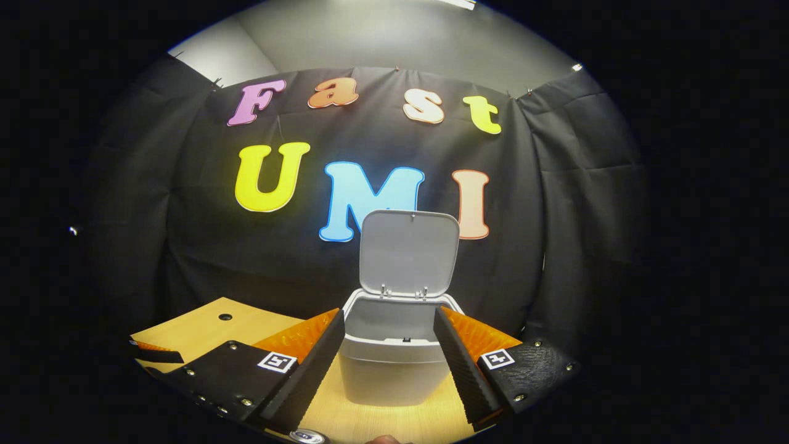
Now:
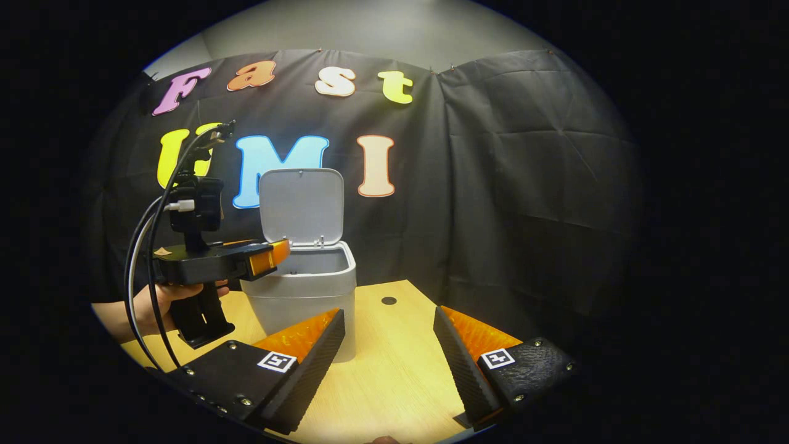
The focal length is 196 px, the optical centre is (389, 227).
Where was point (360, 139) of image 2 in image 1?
[455, 174]
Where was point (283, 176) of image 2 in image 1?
[392, 218]
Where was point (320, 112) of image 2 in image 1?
[411, 140]
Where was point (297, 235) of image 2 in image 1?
[399, 284]
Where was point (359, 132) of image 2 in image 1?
[453, 166]
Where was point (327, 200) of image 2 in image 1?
[438, 248]
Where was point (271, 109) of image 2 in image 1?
[360, 133]
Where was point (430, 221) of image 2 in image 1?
[520, 265]
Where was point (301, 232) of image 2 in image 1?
[404, 282]
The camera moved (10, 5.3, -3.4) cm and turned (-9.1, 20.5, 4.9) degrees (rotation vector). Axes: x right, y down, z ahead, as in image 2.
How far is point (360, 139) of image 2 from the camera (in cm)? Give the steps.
In image 1: (455, 174)
Lens distortion: too large to triangulate
Estimated depth ≈ 71.5 cm
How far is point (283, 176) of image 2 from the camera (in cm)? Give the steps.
In image 1: (392, 218)
Lens distortion: too large to triangulate
Estimated depth ≈ 36.5 cm
